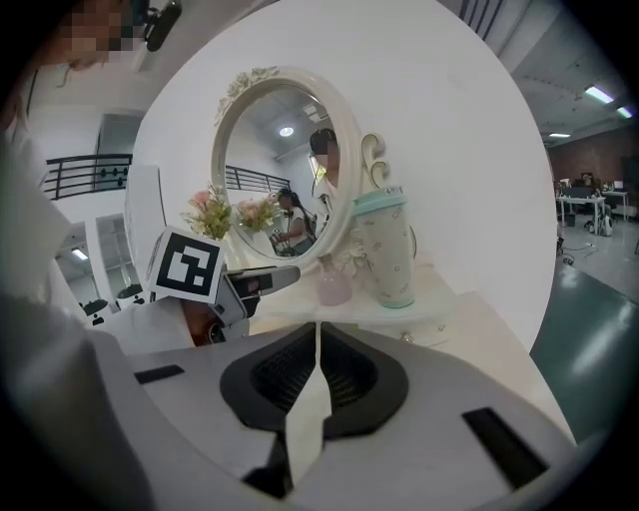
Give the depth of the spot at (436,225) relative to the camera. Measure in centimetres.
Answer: 27.6 centimetres
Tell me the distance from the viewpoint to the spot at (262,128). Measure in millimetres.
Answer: 381 millimetres
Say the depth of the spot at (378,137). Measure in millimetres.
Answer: 255 millimetres
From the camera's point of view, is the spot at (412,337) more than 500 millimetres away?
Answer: no
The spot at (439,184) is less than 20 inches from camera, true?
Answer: yes
